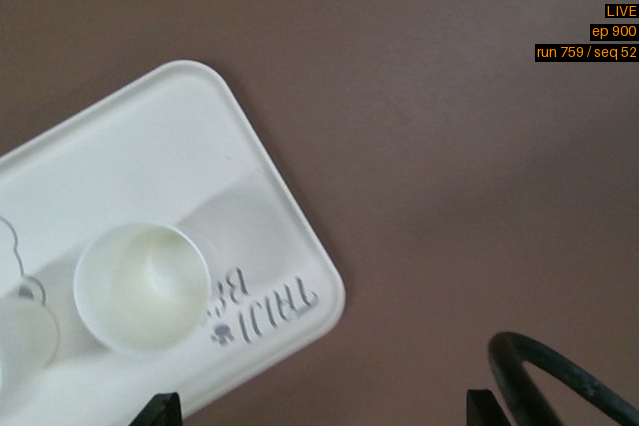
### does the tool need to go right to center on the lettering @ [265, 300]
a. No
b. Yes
a

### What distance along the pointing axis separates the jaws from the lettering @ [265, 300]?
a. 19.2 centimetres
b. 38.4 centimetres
a

